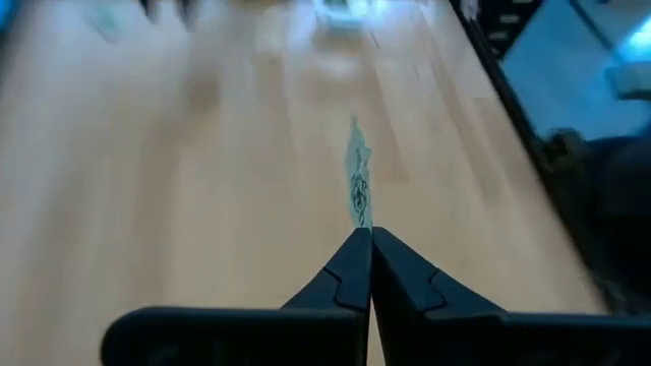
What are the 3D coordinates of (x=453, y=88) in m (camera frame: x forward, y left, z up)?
(0.514, -0.196, 0.153)

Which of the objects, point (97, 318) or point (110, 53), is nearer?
point (97, 318)

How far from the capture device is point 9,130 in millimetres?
406

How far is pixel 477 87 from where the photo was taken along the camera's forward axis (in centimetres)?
52.0

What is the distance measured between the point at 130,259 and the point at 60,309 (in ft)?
0.24

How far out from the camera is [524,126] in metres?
0.48

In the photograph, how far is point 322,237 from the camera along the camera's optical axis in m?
0.38

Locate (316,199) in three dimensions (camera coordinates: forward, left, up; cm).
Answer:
(40.0, 1.4, -1.6)

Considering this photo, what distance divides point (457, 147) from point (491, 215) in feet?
0.34

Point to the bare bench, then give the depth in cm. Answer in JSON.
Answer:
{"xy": [183, 183], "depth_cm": 39.5}

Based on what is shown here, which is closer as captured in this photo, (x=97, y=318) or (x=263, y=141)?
(x=97, y=318)

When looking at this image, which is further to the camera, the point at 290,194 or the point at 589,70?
the point at 589,70

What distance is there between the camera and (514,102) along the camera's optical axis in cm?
50.3

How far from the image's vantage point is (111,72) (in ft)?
1.53

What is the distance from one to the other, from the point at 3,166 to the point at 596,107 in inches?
86.01

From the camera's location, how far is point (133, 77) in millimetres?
466

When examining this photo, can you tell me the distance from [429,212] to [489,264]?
0.291 ft

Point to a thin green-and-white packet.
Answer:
[358,178]

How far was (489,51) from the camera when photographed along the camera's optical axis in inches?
22.11
